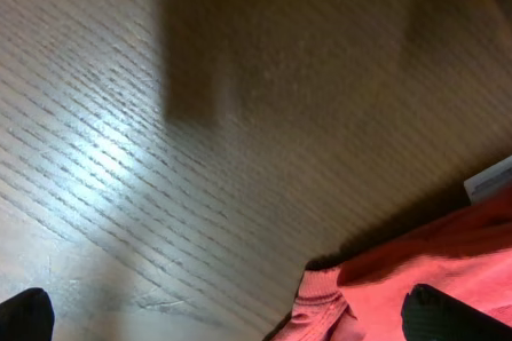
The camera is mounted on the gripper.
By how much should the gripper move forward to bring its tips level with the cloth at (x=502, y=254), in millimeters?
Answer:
About 53 millimeters
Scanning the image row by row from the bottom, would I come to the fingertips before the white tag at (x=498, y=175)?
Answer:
Yes
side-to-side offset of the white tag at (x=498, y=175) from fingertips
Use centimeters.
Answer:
12.4 centimeters to the right
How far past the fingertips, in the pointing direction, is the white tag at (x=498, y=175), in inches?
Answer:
About 3.2 inches
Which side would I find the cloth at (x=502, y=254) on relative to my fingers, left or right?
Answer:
Right
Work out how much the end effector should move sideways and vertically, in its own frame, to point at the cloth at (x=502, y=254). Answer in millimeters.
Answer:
115 millimeters to the right, 25 millimeters down
